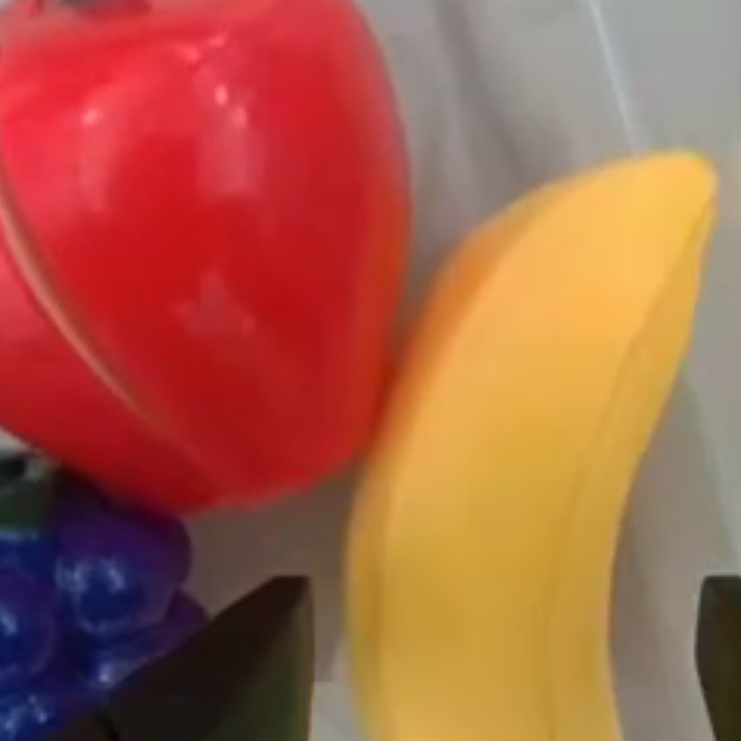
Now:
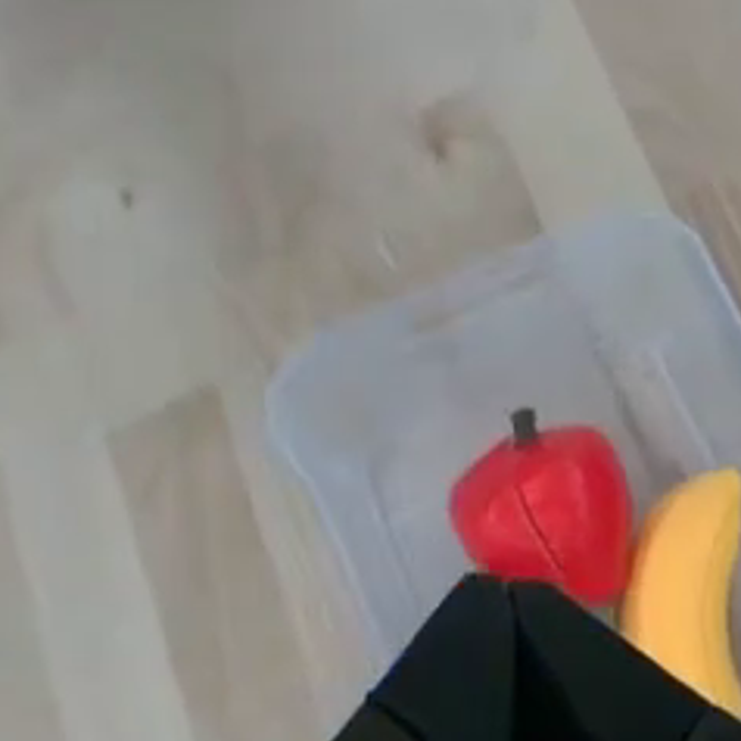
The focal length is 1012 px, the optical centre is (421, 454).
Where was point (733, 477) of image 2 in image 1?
[691, 182]
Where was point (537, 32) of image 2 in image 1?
out of view
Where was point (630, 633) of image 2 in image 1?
[365, 575]
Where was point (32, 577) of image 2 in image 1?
out of view
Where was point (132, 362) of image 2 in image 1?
out of view
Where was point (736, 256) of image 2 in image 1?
out of view
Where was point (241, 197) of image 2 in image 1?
out of view
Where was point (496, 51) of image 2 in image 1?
out of view
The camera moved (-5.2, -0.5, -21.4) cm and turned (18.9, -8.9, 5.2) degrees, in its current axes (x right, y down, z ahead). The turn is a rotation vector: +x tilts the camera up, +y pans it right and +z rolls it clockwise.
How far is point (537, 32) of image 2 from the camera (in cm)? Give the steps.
Same point in image 1: out of view, so can't triangulate
Depth by eye: about 40.2 cm
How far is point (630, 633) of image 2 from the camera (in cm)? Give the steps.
Same point in image 1: (365, 575)
Lens distortion: small
With the camera's turn undone = (365, 575) rotated by (-18.9, 8.9, -5.2) degrees = (555, 941)
Shift in y = 941 - 633 = 308 px
Pixels from centre = 941 - 454 = 487 px
Depth = (focal length * move down - pixels from centre * move ahead) / shift = (1012 * (-0.5) - 487 * (-21.4)) / 308 = (-506 - (-10421.8)) / 308 = 9915.8 / 308 = 32.2 cm
